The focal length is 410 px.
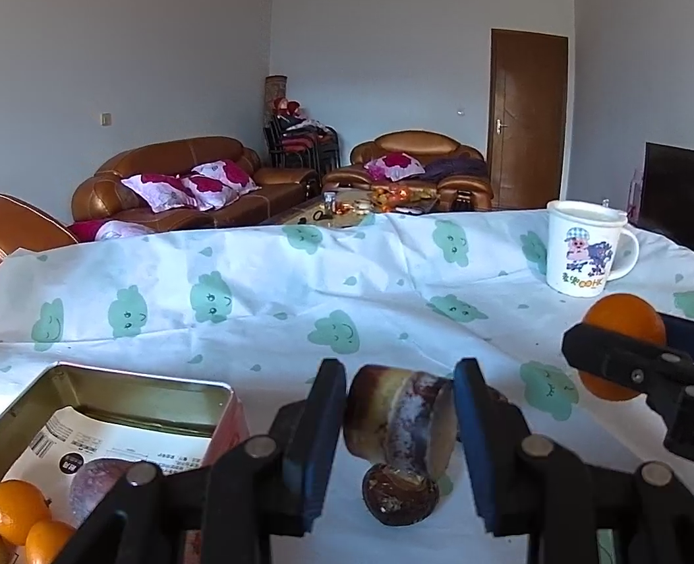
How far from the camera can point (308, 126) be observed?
4.087 metres

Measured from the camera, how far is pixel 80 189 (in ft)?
7.198

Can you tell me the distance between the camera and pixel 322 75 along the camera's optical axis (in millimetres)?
4253

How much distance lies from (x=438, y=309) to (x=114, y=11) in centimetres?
322.5

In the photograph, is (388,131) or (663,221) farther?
(388,131)

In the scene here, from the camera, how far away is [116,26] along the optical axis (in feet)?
7.166

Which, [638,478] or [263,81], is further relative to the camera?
[263,81]

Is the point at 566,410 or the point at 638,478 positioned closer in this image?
the point at 638,478

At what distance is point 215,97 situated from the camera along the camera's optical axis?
3.532m

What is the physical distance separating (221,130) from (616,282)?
3.954m

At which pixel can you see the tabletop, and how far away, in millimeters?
(278, 293), 415 millimeters

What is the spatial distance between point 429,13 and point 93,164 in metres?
3.682

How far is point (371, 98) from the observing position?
13.747 feet

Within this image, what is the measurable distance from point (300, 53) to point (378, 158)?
6.071 ft

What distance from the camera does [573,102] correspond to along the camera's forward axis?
359.1 cm

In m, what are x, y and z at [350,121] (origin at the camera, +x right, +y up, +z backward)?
(0.012, 1.820, -4.335)

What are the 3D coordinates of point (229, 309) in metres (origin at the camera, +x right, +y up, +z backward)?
(-0.117, -0.028, -0.388)

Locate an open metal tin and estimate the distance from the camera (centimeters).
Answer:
(140, 390), 22.3 centimeters

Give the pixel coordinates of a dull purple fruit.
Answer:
(97, 484)

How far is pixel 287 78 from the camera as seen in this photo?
4.379 meters

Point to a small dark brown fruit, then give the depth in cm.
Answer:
(399, 497), 16.8 cm
